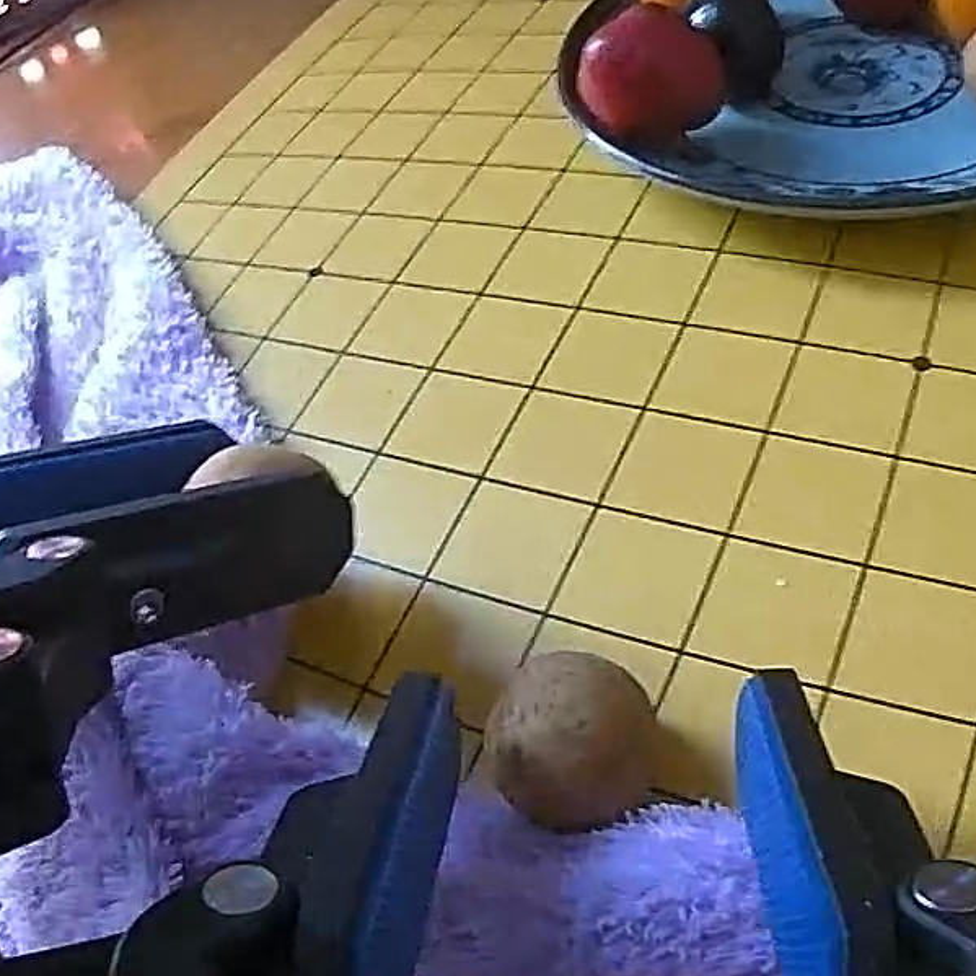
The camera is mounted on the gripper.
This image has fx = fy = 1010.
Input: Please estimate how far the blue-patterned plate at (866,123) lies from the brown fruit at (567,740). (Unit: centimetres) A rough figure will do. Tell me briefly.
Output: Looks like 16 cm.
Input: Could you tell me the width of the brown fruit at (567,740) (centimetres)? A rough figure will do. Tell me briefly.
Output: 2 cm, roughly.
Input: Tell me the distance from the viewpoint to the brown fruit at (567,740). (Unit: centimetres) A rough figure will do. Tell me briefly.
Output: Around 13 cm.
